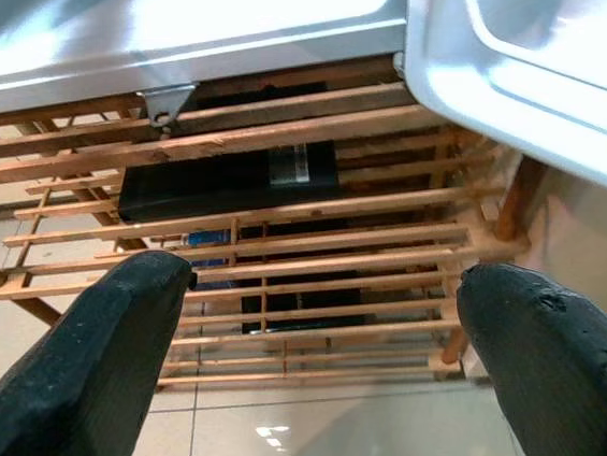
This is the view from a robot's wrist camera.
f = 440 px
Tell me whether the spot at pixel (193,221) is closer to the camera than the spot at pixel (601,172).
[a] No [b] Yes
a
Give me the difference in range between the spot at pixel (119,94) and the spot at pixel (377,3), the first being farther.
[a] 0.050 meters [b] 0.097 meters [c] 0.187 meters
a
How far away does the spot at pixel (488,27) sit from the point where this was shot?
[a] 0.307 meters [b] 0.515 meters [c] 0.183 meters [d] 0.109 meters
c
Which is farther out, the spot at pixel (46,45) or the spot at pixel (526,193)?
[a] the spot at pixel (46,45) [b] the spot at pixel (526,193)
b
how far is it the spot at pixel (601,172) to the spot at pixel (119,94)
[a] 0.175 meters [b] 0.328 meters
b
